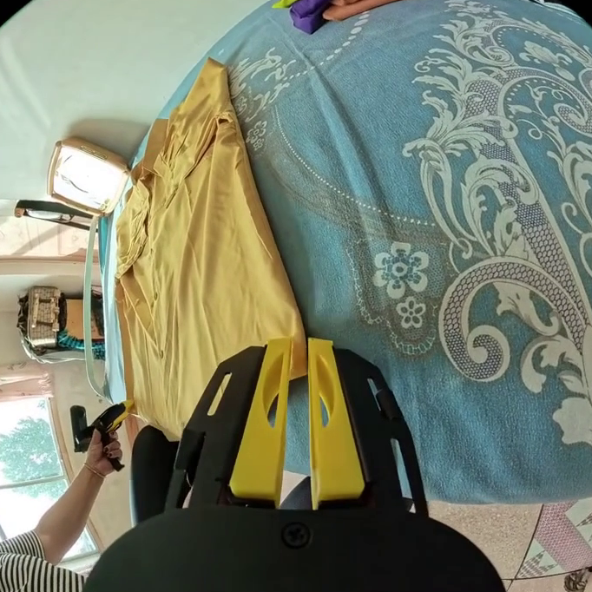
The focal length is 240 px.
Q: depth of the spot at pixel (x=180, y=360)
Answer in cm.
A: The camera is 33.1cm from the spot at pixel (x=180, y=360).
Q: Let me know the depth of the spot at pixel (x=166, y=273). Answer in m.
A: 0.390m.
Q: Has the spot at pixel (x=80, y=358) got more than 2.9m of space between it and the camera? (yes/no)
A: no
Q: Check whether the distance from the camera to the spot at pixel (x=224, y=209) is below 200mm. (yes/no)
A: no
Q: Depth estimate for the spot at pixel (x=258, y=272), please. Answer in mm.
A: Roughly 220mm.
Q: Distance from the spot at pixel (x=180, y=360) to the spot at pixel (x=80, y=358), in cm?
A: ~241.1cm
